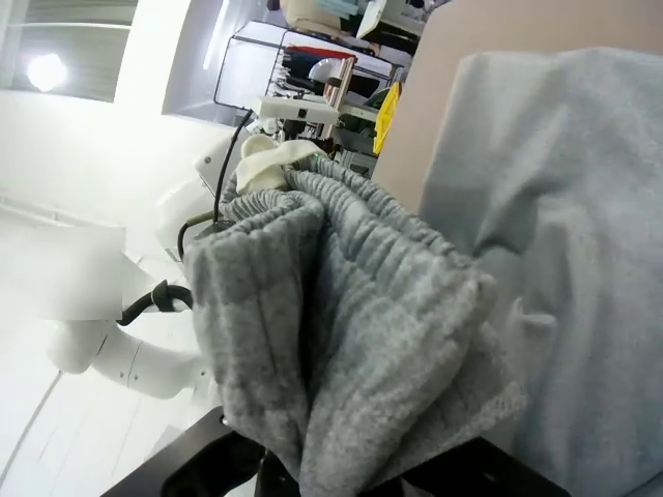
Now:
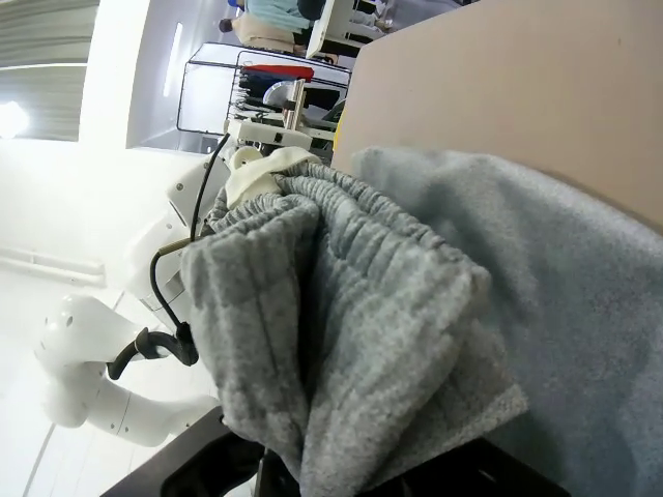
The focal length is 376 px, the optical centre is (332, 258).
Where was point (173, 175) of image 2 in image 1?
[202, 147]
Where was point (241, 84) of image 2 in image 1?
[284, 63]
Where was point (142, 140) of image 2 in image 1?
[178, 108]
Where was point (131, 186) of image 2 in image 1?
[161, 153]
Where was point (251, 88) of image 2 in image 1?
[292, 68]
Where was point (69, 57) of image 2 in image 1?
[114, 19]
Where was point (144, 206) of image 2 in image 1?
[173, 174]
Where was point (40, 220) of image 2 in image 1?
[66, 177]
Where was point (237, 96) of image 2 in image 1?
[278, 75]
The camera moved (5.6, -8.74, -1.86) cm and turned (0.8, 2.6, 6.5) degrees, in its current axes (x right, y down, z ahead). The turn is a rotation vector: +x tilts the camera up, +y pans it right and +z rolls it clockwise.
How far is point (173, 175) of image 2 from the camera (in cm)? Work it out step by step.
In image 1: (202, 147)
Lens distortion: too large to triangulate
Depth by eye ~ 378.8 cm
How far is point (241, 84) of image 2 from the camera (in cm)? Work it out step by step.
In image 1: (284, 63)
Lens distortion: too large to triangulate
Depth by eye ~ 368.8 cm
